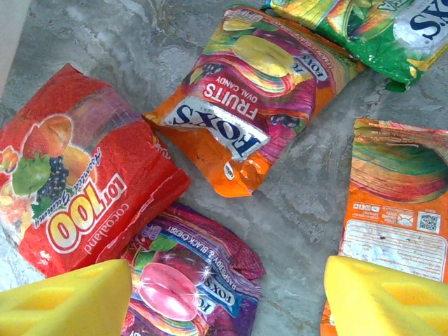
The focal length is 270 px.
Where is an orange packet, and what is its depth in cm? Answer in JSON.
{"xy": [253, 99], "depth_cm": 21.0}
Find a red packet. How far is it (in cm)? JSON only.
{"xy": [77, 183], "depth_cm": 20.4}
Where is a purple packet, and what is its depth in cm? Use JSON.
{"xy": [189, 280], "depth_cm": 18.8}
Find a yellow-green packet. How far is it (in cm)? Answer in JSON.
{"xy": [364, 35], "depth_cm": 19.6}
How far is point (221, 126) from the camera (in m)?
0.223
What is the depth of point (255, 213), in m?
0.224
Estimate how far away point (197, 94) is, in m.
0.213
